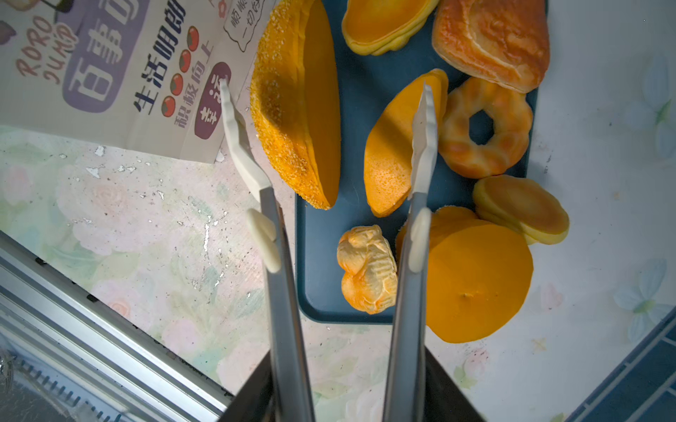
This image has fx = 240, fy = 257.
The brown pastry at [489, 36], relative to the gripper: left side or right side? Tell me briefly.

Going by the photo, right.

Find how much the brown pastry at [489, 36] is above or below the end effector axis, per the wrist camera. I need it in centimetres. Tell me briefly.

Around 13.1 centimeters up, I think.

Please say distance from gripper finger tip until the blue tray at [371, 78]. I need it in centimetres. Tell me briefly.

About 26.7 centimeters.

